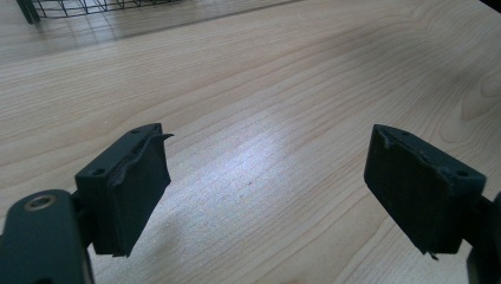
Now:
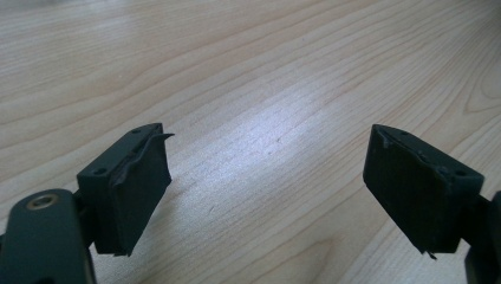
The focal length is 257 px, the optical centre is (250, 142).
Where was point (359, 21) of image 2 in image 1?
[331, 70]
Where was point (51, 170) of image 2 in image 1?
hidden
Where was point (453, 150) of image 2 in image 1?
hidden
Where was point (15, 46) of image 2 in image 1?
[9, 94]
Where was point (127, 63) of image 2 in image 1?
[113, 109]
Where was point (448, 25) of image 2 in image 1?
[411, 73]
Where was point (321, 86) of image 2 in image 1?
[293, 132]
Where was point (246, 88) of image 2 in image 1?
[223, 133]
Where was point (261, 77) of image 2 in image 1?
[238, 123]
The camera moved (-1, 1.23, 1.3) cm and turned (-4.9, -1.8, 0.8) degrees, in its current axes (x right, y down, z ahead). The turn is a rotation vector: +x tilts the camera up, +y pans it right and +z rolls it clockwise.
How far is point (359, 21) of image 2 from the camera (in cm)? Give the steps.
Same point in image 1: (331, 70)
Lens distortion: small
With the camera's turn undone = (331, 70) rotated by (4.9, 1.8, -0.8) degrees = (341, 43)
Shift in y = 43 − 21 = 22 px
Pixels from centre = 43 − 142 = -99 px
Depth = (focal length × move down − pixels from centre × move ahead) / shift = (257 × 1.23 − (-99) × 1.3) / 22 = (316.11 − (-128.7)) / 22 = 444.81 / 22 = 20.2 cm
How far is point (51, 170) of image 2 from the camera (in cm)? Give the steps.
Same point in image 1: hidden, so can't triangulate
Depth ≈ 11.2 cm
